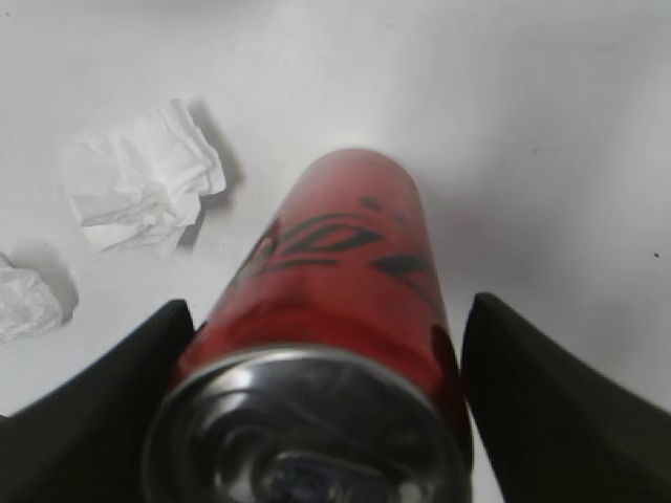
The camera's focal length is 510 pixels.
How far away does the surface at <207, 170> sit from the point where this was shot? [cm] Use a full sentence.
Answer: Relative to the camera, the surface at <207, 170> sits at a depth of 21.4 centimetres.
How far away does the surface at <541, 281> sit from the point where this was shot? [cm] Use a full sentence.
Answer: Relative to the camera, the surface at <541, 281> sits at a depth of 22.0 centimetres.
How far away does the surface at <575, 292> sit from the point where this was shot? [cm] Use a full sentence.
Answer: Relative to the camera, the surface at <575, 292> sits at a depth of 22.0 centimetres.
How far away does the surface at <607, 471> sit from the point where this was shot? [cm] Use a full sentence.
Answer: Relative to the camera, the surface at <607, 471> sits at a depth of 6.5 centimetres.
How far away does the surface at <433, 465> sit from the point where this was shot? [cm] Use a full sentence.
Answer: Relative to the camera, the surface at <433, 465> sits at a depth of 8.2 centimetres.
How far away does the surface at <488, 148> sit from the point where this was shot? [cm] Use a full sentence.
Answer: Relative to the camera, the surface at <488, 148> sits at a depth of 20.4 centimetres.
